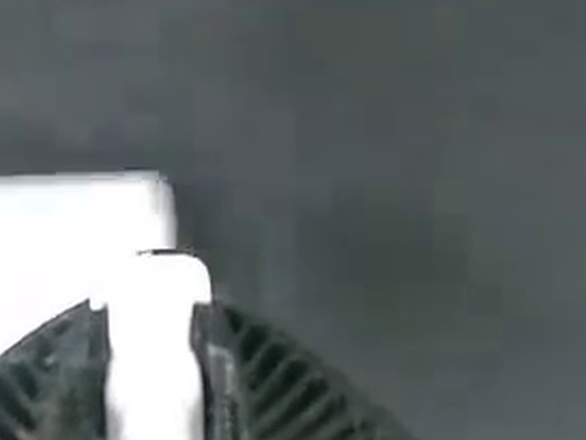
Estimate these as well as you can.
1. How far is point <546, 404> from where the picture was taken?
Roughly 21.1 cm from the viewpoint.
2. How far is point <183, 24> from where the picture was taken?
Roughly 15.7 cm from the viewpoint.
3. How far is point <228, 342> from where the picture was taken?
Roughly 12.2 cm from the viewpoint.
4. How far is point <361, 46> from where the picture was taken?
Roughly 16.6 cm from the viewpoint.
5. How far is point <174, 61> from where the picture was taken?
Roughly 15.9 cm from the viewpoint.
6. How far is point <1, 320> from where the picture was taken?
Roughly 14.1 cm from the viewpoint.
